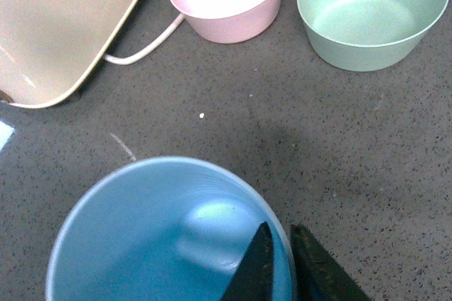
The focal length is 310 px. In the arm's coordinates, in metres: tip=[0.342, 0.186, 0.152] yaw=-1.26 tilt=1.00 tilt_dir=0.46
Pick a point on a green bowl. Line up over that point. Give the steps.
Green bowl: at (365, 21)
Going straight down, the gripper lands at: (269, 230)
Error right in the picture ≈ 0.079 m
Error up in the picture ≈ 0.224 m
Picture right, in the arm's axes = (cos(yaw), sin(yaw)) = (cos(-1.26), sin(-1.26)) = (0.306, -0.952)
Picture up, in the arm's axes = (-sin(yaw), cos(yaw)) = (0.952, 0.306)
Move = error right × picture right + error up × picture up = 0.079 × (0.306, -0.952) + 0.224 × (0.952, 0.306) = (0.237, -0.007) m
New position = tip + move = (0.342, 0.186) + (0.237, -0.007) = (0.579, 0.179) m
Length of the move = √(0.237² + (-0.007)²) = 0.237 m
Lined up already (within 0.02 m)? 0.237 ≥ 0.02, so no
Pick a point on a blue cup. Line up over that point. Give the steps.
Blue cup: at (149, 250)
Going straight down, the gripper lands at: (269, 230)
Error right in the picture ≈ -0.060 m
Error up in the picture ≈ 0.000 m
Picture right, in the arm's axes = (cos(yaw), sin(yaw)) = (cos(-1.26), sin(-1.26)) = (0.306, -0.952)
Picture up, in the arm's axes = (-sin(yaw), cos(yaw)) = (0.952, 0.306)
Move = error right × picture right + error up × picture up = -0.060 × (0.306, -0.952) + 0.000 × (0.952, 0.306) = (-0.018, 0.057) m
New position = tip + move = (0.342, 0.186) + (-0.018, 0.057) = (0.324, 0.243) m
Length of the move = √((-0.018)² + 0.057²) = 0.060 m
Lined up already (within 0.02 m)? 0.060 ≥ 0.02, so no
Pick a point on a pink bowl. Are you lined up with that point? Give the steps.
Pink bowl: at (240, 13)
Going straight down, the gripper lands at: (269, 230)
Error right in the picture ≈ -0.031 m
Error up in the picture ≈ 0.205 m
Picture right, in the arm's axes = (cos(yaw), sin(yaw)) = (cos(-1.26), sin(-1.26)) = (0.306, -0.952)
Picture up, in the arm's axes = (-sin(yaw), cos(yaw)) = (0.952, 0.306)
Move = error right × picture right + error up × picture up = -0.031 × (0.306, -0.952) + 0.205 × (0.952, 0.306) = (0.186, 0.092) m
New position = tip + move = (0.342, 0.186) + (0.186, 0.092) = (0.528, 0.278) m
Length of the move = √(0.186² + 0.092²) = 0.208 m
Lined up (within 0.02 m)? 0.208 ≥ 0.02, so no
